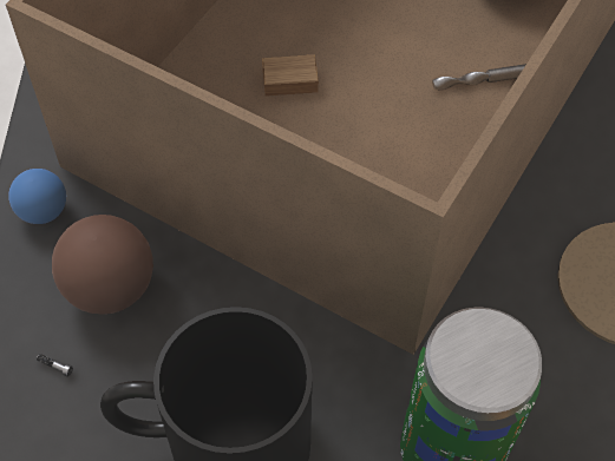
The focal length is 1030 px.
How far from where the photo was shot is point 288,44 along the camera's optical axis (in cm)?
83.5

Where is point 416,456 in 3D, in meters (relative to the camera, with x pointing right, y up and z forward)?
(0.065, -0.135, 0.611)

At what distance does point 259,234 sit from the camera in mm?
678

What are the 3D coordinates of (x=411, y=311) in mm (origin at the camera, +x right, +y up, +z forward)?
(65, -51, 646)

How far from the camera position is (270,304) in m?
0.71

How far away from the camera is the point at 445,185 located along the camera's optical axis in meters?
0.76

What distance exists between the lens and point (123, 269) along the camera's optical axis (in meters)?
0.66

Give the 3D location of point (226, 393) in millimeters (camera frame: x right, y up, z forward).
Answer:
(-53, -106, 671)

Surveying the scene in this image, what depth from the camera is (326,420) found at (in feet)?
2.18

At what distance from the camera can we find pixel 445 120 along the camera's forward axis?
0.79 meters

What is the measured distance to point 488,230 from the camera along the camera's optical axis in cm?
74.2

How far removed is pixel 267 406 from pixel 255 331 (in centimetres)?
7.8

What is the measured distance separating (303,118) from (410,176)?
0.10 m

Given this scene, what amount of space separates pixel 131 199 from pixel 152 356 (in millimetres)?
124

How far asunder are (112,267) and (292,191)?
132mm

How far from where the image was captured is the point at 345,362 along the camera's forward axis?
0.69 meters

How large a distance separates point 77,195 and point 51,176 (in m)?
0.04
